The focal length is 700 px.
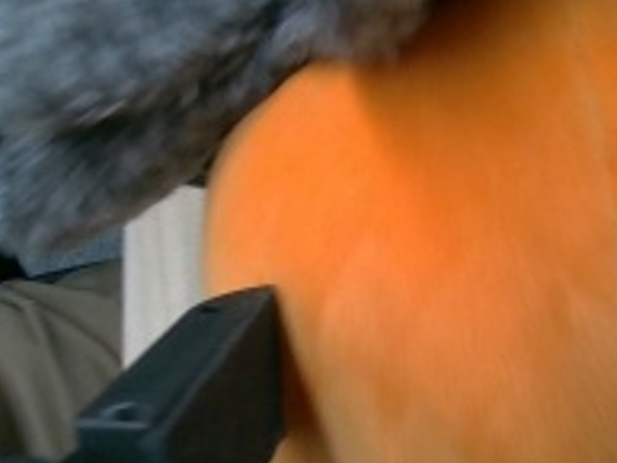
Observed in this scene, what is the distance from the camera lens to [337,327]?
0.09 m

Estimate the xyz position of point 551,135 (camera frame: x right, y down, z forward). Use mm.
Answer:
(30, -12, 83)

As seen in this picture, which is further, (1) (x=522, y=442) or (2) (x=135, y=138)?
(2) (x=135, y=138)

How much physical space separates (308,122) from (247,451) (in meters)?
0.05

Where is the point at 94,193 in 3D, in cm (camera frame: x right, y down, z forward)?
(-3.8, -0.7, 14.0)

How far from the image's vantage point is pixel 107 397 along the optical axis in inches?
2.84

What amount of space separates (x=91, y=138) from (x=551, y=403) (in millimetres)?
96

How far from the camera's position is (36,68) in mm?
129

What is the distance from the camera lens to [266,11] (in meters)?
0.12

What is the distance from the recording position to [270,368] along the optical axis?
9.1 centimetres

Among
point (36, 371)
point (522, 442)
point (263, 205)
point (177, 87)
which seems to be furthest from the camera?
point (36, 371)

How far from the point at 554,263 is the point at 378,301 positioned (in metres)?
0.02

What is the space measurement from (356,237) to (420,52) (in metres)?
0.03

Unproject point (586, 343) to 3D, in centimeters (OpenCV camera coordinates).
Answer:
(3.2, 1.3, 7.5)

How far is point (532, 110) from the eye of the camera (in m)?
0.08

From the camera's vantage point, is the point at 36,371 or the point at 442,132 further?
the point at 36,371

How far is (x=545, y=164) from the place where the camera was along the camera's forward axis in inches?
3.22

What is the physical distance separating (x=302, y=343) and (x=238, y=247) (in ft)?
0.06

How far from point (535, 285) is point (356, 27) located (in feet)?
0.13

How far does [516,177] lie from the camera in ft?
0.27

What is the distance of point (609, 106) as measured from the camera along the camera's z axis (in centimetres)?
8.3

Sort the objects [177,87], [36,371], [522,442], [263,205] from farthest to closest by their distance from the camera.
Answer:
1. [36,371]
2. [177,87]
3. [263,205]
4. [522,442]

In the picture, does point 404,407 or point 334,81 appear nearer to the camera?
point 404,407
